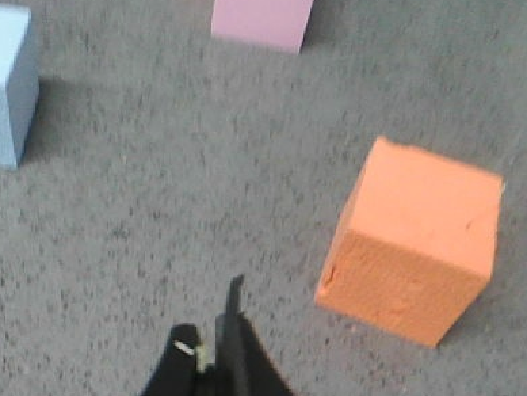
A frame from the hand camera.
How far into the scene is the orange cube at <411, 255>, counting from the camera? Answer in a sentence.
The camera is separated from the orange cube at <411, 255> by 0.273 meters.
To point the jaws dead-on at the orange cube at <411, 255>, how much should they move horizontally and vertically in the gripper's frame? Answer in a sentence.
The alignment correction needed for the orange cube at <411, 255> in the end effector's frame is 0.082 meters to the right and 0.049 meters down.
